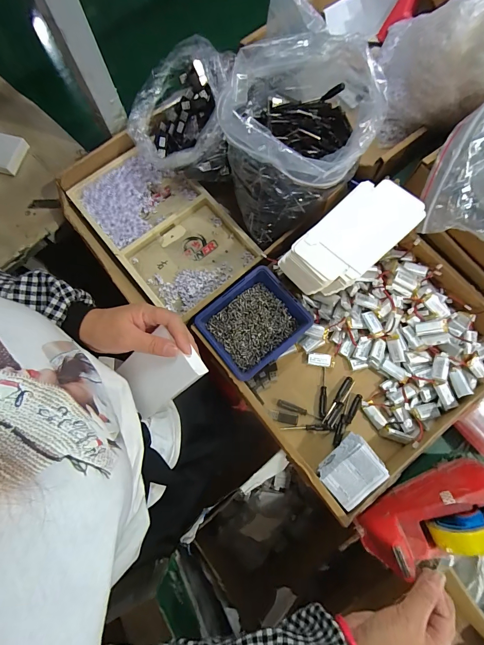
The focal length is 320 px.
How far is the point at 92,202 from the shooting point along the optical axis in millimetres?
579

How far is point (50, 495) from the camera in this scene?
0.633 feet

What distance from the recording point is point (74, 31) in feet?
1.38

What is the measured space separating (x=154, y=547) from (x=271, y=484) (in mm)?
393

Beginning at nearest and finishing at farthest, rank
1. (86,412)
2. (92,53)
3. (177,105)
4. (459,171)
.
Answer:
1. (86,412)
2. (459,171)
3. (92,53)
4. (177,105)

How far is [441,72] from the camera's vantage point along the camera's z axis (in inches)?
19.13

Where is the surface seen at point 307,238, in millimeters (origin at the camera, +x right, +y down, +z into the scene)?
(87, -113, 424)

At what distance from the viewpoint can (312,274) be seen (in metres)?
0.42

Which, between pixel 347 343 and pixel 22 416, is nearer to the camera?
pixel 22 416

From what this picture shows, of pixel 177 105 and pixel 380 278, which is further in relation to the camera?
pixel 177 105

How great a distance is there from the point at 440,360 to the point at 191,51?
635 mm

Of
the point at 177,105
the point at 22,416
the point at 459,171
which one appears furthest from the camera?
the point at 177,105

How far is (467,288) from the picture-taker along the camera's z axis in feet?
1.59

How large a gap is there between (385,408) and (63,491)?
434 mm

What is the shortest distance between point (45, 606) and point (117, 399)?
0.19 m

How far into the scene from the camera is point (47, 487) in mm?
193

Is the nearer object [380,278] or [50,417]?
[50,417]

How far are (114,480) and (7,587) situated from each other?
0.08 meters

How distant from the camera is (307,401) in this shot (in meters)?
0.49

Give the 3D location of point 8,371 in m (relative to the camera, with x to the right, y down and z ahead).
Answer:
(-0.161, 0.034, 0.218)

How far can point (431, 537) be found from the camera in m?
0.38

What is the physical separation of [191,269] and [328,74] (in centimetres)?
36.0

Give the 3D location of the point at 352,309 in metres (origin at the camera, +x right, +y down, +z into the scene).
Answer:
(0.172, -0.020, 0.489)
